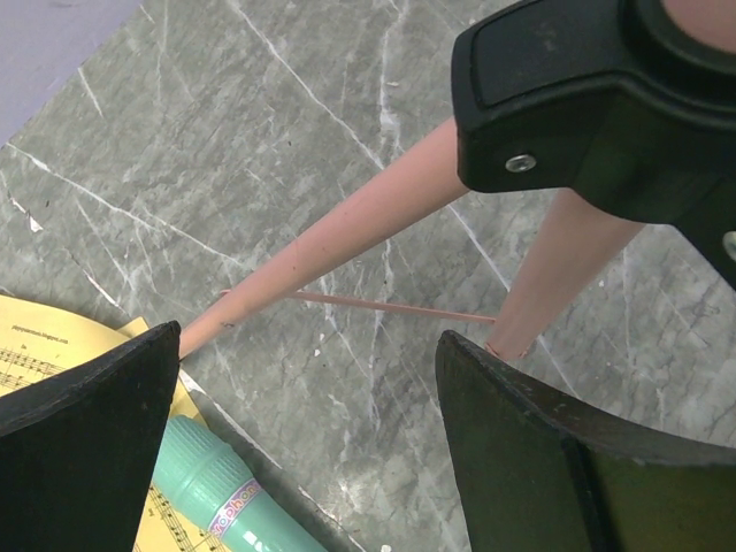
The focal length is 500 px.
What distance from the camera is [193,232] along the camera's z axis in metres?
0.360

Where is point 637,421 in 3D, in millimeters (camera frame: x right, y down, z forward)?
(149, 81, 287)

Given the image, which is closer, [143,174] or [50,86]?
[143,174]

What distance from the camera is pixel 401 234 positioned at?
0.338 metres

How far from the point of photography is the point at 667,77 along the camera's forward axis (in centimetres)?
7.4

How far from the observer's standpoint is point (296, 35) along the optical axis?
0.402 metres

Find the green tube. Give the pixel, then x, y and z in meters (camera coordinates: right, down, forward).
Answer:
(220,495), at (-0.081, 0.121, 0.266)

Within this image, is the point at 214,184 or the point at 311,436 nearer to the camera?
the point at 311,436

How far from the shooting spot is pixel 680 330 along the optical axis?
0.299 meters

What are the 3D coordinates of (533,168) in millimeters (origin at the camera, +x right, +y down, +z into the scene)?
(30, -19, 92)

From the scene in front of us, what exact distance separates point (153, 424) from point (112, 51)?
425 millimetres

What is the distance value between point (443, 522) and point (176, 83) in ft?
1.257

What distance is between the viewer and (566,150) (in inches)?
3.49

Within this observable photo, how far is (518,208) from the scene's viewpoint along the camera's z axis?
0.333 metres

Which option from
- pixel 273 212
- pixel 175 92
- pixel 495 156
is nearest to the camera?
pixel 495 156

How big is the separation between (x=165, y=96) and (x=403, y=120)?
0.662ft

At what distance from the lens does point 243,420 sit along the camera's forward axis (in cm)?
31.4

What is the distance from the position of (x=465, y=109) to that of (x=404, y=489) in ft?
0.840
